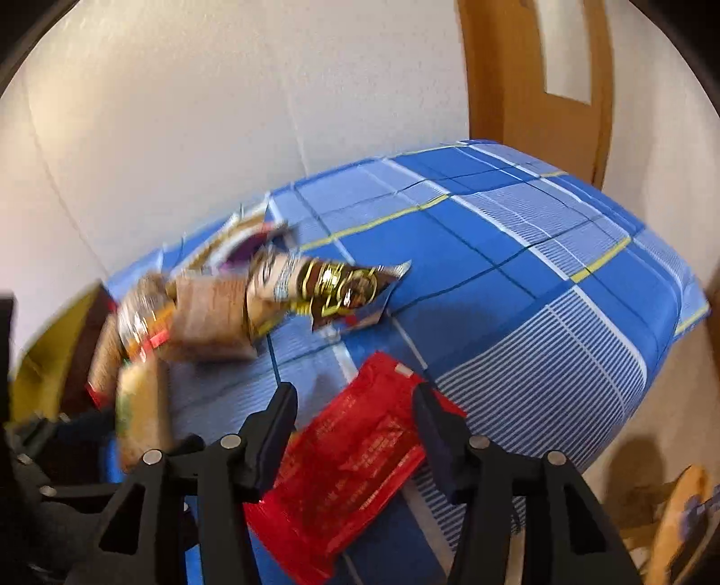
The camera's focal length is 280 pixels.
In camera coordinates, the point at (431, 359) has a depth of 0.150 m.
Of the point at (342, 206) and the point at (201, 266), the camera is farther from the point at (342, 206).
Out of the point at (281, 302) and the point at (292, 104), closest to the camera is the point at (281, 302).
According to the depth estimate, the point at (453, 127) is 0.432 m from the camera.
